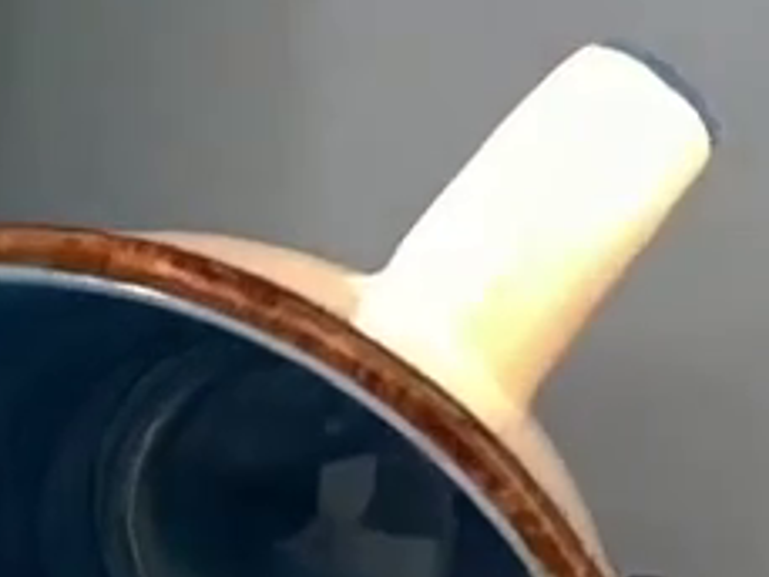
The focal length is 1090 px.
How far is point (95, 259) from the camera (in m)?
0.072
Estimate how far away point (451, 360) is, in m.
0.089
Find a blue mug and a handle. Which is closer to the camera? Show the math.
Blue mug: pixel (8, 528), depth ≈ 12.3 cm
Handle: pixel (508, 259), depth ≈ 9.2 cm
Depths: 9.2 < 12.3
Closer to the camera: handle
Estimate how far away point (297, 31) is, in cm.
19.3
